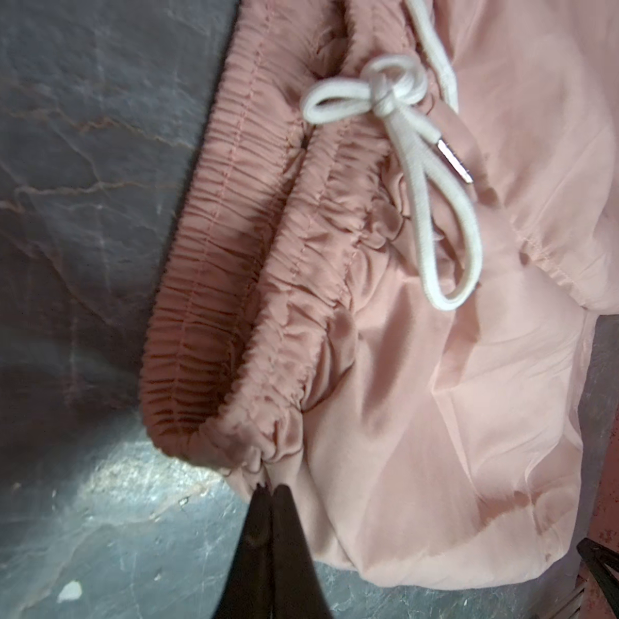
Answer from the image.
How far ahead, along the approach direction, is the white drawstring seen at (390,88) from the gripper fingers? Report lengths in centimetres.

5.8 centimetres

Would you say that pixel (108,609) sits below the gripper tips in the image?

yes

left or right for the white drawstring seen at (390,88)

right

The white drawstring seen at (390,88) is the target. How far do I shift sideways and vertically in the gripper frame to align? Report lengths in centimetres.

3.7 centimetres to the right, 9.6 centimetres up

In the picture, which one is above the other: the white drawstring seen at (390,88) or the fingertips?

the white drawstring seen at (390,88)

